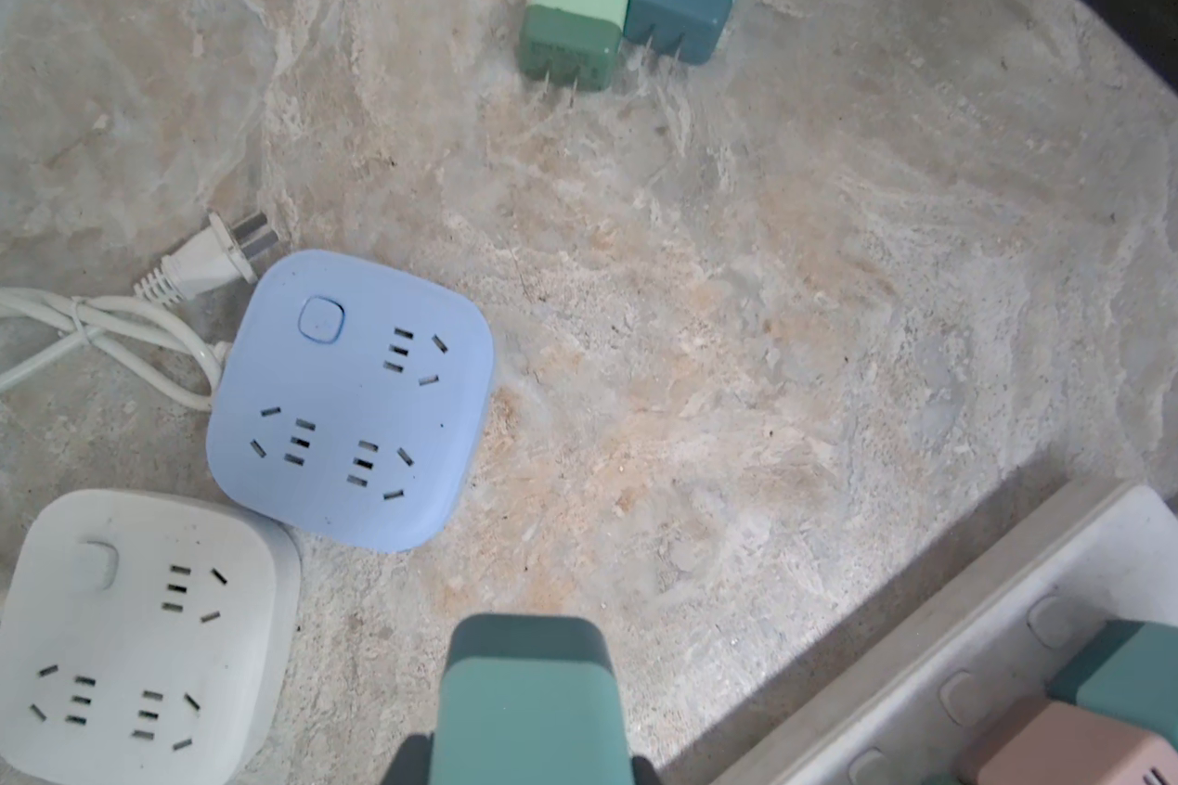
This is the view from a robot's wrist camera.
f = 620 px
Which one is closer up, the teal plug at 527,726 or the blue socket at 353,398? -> teal plug
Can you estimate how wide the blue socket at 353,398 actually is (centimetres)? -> 9.9
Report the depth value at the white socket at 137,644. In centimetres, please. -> 22.5
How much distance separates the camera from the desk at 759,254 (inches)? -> 10.7
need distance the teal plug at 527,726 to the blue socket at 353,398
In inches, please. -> 6.7
